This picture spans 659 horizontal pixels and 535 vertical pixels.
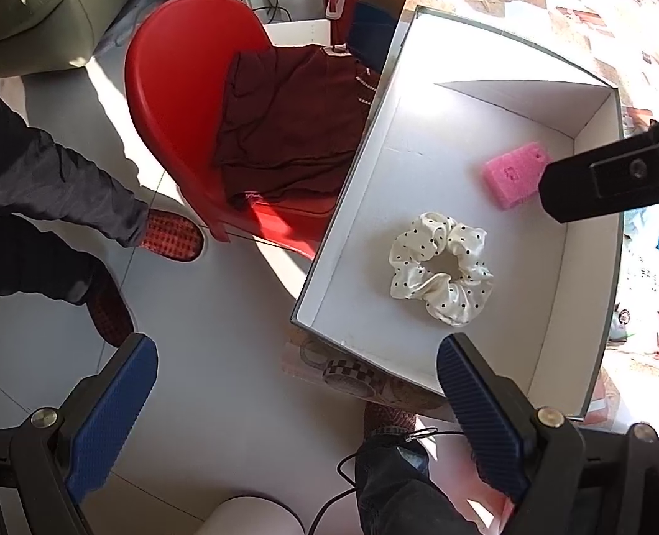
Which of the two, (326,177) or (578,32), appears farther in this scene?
(326,177)

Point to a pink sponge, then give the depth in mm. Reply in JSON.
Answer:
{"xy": [514, 178], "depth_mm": 309}

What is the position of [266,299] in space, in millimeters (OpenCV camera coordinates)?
(-147, 75, 888)

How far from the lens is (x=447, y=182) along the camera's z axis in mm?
331

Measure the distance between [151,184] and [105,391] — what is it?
1.035 m

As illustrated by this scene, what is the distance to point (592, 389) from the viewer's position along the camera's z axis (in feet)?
0.635

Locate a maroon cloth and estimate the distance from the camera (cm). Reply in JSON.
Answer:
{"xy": [293, 128], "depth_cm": 62.4}

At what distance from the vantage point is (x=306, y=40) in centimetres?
79.5

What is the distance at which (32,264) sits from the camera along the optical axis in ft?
1.883

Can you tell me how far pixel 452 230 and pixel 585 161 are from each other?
0.667 feet

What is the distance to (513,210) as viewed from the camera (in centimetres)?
32.2

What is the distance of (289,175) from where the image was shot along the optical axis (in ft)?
2.022

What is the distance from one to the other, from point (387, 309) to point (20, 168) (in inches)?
21.64

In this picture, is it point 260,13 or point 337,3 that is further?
point 260,13

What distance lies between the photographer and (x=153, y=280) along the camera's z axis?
0.910 metres

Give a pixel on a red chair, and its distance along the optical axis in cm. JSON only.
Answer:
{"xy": [175, 78], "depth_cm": 48.1}

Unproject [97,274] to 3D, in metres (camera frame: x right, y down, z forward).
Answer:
(-0.576, 0.027, 0.832)

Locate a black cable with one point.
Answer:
[337,494]

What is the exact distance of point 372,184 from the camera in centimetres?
33.4

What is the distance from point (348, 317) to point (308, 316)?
2.10 inches

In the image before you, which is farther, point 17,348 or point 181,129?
point 17,348

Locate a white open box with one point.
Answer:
(368,184)
